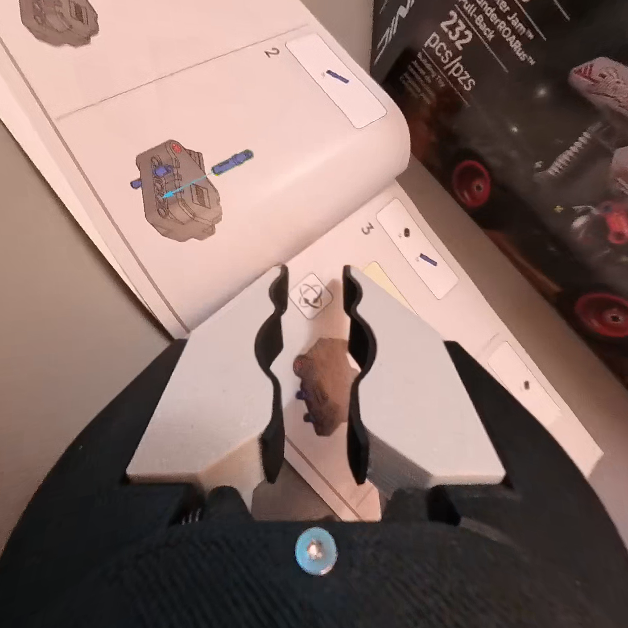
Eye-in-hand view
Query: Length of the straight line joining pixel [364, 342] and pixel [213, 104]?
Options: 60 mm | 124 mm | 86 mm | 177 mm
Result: 124 mm
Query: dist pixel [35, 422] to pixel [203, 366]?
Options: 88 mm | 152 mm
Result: 88 mm
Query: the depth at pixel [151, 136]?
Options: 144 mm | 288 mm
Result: 144 mm
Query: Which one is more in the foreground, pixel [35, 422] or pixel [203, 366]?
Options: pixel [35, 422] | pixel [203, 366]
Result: pixel [203, 366]
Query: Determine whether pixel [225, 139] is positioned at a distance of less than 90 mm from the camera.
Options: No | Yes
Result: No
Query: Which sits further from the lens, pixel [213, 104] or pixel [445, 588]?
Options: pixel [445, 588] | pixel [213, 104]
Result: pixel [213, 104]
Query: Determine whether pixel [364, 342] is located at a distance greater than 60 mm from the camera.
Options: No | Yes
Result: Yes
